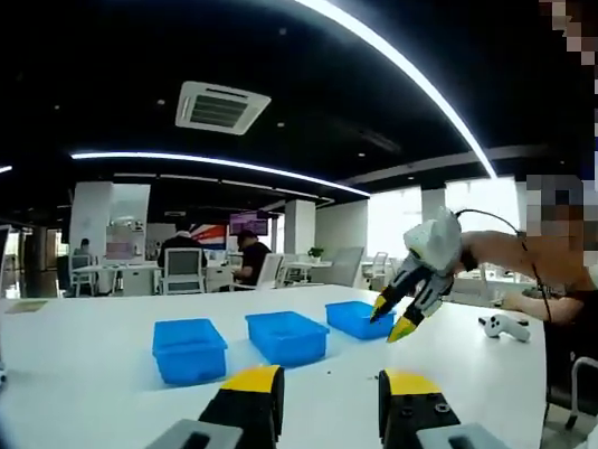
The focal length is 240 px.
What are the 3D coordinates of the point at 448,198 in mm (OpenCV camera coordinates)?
(2790, -583, 3815)

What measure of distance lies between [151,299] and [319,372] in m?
0.817

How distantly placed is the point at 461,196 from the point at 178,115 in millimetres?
4609

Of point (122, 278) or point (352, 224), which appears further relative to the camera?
point (352, 224)

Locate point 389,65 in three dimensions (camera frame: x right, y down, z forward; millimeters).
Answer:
(791, -1568, 1774)

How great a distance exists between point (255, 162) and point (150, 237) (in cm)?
302.3

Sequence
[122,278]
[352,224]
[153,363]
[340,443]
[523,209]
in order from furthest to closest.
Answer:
[352,224], [523,209], [122,278], [153,363], [340,443]

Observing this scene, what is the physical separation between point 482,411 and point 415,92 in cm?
277.0

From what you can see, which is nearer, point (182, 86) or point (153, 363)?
point (153, 363)

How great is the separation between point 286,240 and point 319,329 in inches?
191.93

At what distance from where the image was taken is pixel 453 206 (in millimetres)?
3726

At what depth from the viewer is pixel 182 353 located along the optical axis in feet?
0.933

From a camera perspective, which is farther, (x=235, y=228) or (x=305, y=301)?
(x=235, y=228)

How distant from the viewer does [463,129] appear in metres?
2.226

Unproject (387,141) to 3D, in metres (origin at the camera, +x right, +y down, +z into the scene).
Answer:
(1.278, -1.282, 3.230)

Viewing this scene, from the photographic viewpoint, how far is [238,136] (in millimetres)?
3160

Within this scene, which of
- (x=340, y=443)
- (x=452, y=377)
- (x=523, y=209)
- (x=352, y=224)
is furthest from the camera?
(x=352, y=224)

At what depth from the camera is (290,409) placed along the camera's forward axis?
23.5 cm

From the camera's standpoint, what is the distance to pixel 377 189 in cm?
487.5

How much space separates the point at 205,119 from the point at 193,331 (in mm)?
2579

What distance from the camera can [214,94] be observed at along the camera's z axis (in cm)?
198.5

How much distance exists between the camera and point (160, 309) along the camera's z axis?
689 millimetres

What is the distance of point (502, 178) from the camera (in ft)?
9.946
